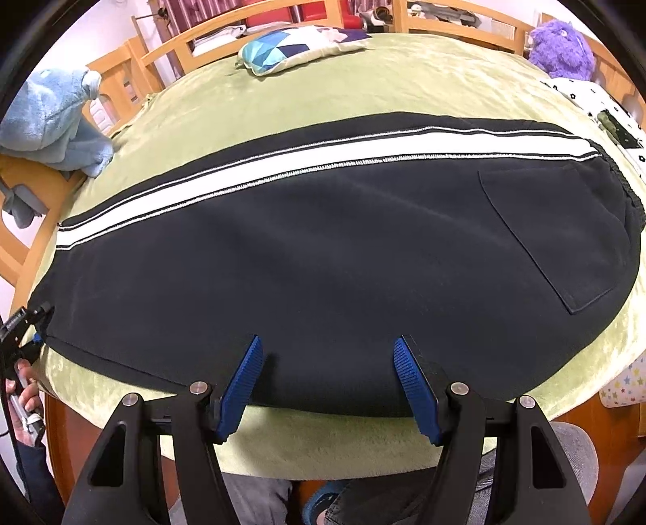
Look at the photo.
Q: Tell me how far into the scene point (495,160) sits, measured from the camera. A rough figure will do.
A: 7 inches
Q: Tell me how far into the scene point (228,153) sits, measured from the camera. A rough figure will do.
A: 10 inches
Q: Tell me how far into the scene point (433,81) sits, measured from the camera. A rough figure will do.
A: 14 inches
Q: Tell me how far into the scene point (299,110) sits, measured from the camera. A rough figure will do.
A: 13 inches
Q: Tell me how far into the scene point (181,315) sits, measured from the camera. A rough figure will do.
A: 7 inches
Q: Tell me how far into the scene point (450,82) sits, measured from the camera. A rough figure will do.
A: 14 inches
